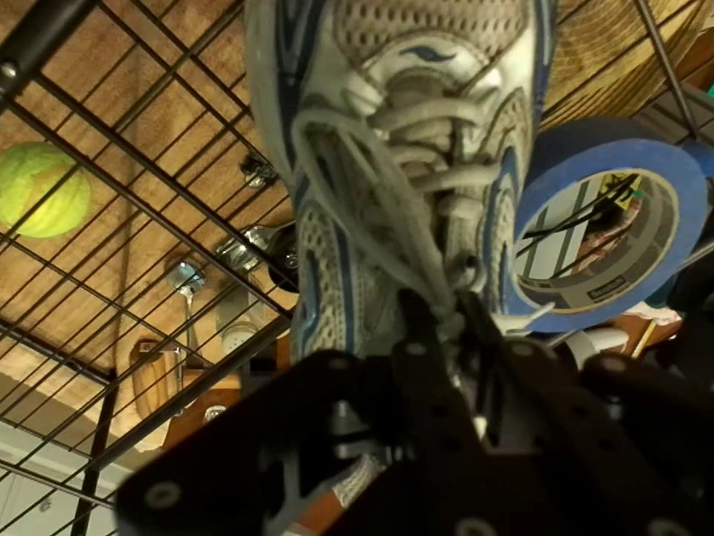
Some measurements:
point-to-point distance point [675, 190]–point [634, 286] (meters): 0.06
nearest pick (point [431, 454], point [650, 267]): point [431, 454]
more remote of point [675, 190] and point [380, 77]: point [675, 190]
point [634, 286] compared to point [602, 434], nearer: point [602, 434]
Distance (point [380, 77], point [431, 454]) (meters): 0.11
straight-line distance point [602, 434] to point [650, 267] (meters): 0.21
